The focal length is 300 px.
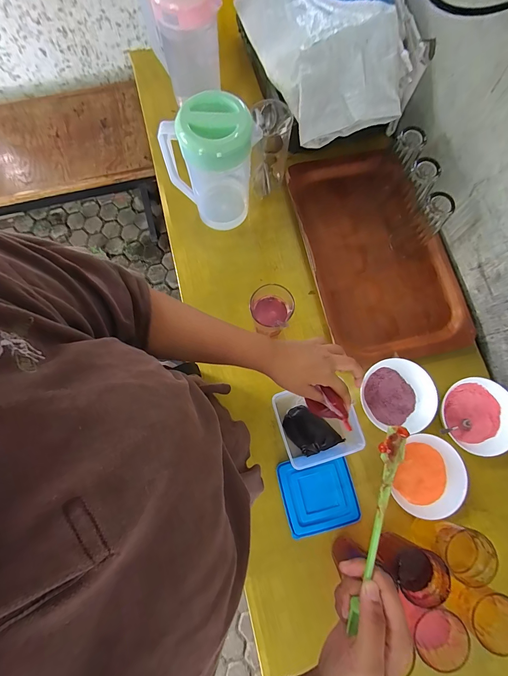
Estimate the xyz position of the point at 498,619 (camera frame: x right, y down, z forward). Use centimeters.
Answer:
(37.0, 42.8, 43.8)

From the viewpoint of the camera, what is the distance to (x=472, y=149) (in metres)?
0.605

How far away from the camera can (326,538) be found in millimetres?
544

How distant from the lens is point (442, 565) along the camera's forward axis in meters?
0.438

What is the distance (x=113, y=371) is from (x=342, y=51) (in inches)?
30.12

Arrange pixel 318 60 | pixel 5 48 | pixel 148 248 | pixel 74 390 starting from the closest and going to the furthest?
pixel 74 390, pixel 318 60, pixel 5 48, pixel 148 248

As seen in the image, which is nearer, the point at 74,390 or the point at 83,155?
the point at 74,390

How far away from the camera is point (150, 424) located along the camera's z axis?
0.689ft

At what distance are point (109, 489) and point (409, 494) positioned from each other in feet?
1.981

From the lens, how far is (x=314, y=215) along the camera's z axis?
71.6cm

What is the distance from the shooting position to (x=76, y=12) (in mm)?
1040

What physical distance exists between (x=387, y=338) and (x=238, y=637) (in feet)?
4.338

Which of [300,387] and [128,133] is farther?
[128,133]

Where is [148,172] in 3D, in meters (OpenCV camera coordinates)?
(-0.368, -0.570, 1.092)

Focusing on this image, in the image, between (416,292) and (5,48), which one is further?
(5,48)

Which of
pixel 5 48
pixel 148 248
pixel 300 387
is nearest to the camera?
pixel 300 387

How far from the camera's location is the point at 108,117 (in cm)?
112.6

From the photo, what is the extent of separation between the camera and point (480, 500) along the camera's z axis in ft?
1.914

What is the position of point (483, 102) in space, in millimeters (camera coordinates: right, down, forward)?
(401, -408, 565)

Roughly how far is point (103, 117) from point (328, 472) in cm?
135.7

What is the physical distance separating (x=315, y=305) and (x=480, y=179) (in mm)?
378

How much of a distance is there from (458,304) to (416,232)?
187 millimetres

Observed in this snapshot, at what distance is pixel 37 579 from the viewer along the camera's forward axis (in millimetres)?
123
